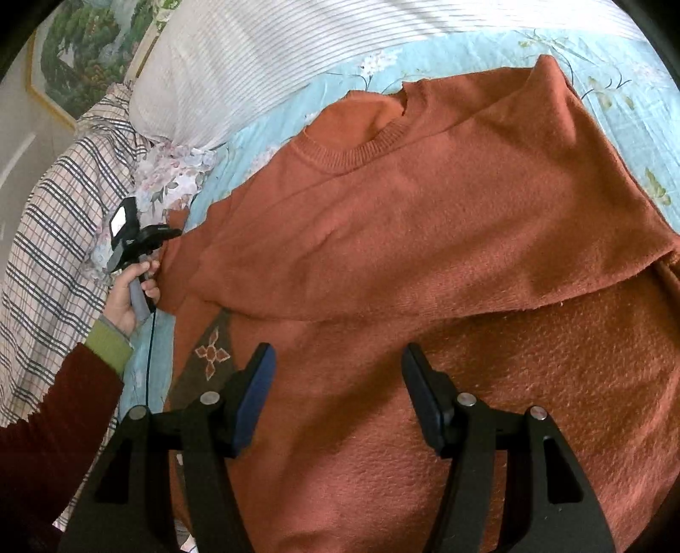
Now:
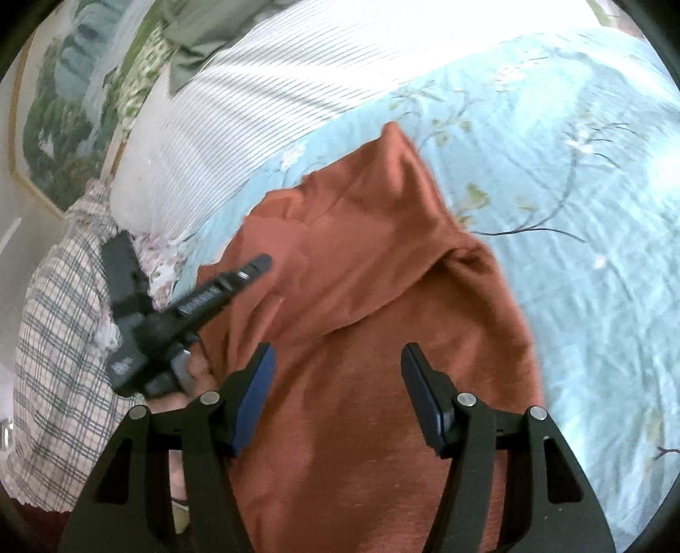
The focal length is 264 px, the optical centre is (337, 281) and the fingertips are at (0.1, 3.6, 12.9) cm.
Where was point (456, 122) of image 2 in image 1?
[617, 92]
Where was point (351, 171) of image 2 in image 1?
[486, 93]
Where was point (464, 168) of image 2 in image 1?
[637, 147]
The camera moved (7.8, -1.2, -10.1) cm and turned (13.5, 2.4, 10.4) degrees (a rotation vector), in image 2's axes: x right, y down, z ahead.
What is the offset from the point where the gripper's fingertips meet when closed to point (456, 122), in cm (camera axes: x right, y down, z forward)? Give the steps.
Match in image 1: (617, 92)
Lens distortion: too large to triangulate
Depth ≈ 22.3 cm
Right of the camera ≈ 12.7 cm
Down from the camera ≈ -17.0 cm
From the fingertips = (right, down, depth) - fingertips = (12.7, -17.0, 22.3) - (0.1, 3.6, 12.9) = (12.6, -20.6, 9.4) cm
Between the fingers? no
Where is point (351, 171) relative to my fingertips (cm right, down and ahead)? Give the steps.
Match in image 1: (486, 93)
Lens distortion: too large to triangulate
Depth ≈ 30.9 cm
Right of the camera ≈ 1.7 cm
Down from the camera ≈ -13.8 cm
From the fingertips = (right, down, depth) - fingertips = (1.7, -13.8, 30.9) - (0.1, 3.6, 12.9) = (1.6, -17.4, 18.0) cm
Between the fingers? no
